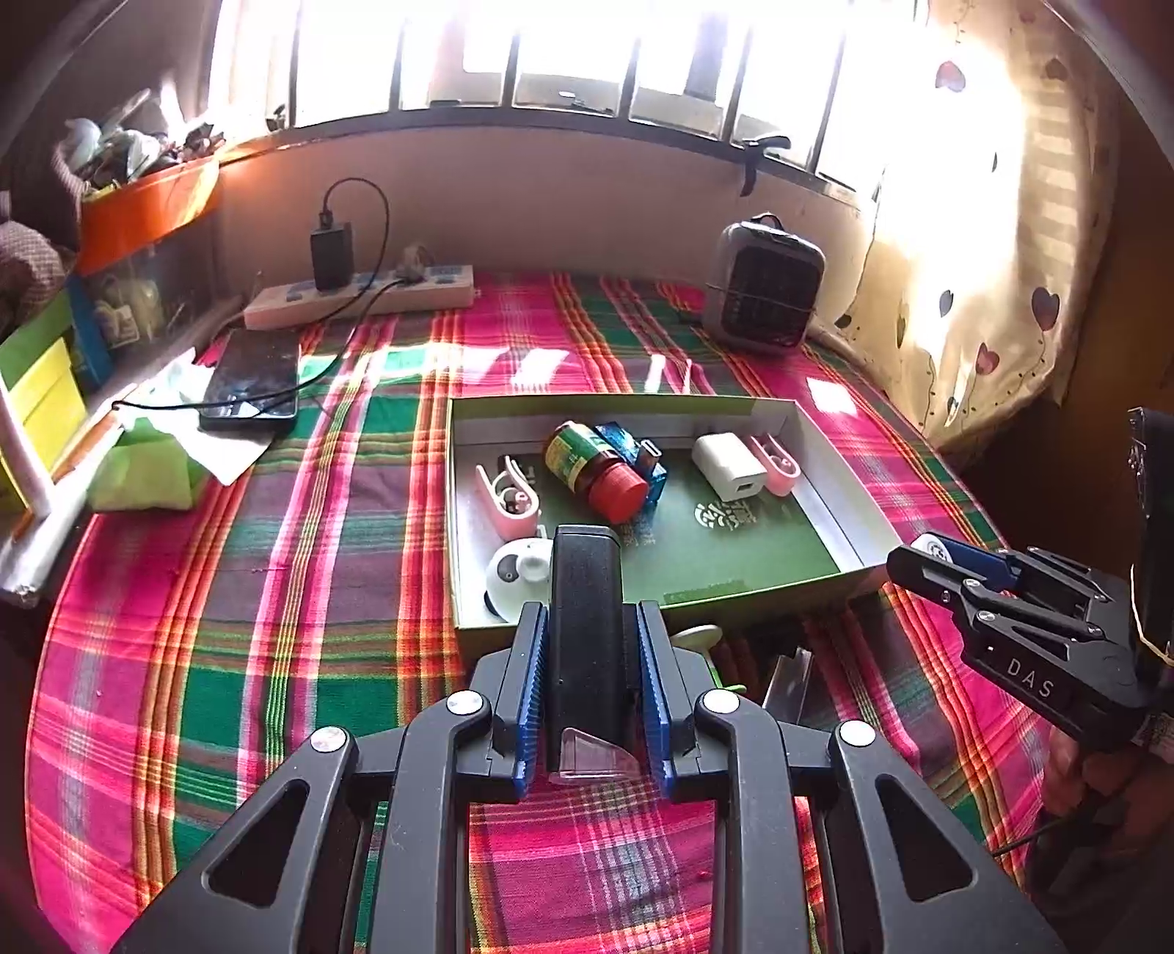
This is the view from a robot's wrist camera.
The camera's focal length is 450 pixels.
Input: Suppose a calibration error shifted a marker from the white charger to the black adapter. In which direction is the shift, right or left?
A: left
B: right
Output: A
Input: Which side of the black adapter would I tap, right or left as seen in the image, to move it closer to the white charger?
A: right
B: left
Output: B
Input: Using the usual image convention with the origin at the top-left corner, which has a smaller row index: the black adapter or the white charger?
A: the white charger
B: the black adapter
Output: B
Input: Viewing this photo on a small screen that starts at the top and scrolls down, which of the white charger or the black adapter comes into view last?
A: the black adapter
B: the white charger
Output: B
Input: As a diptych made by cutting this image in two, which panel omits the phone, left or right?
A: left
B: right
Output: B
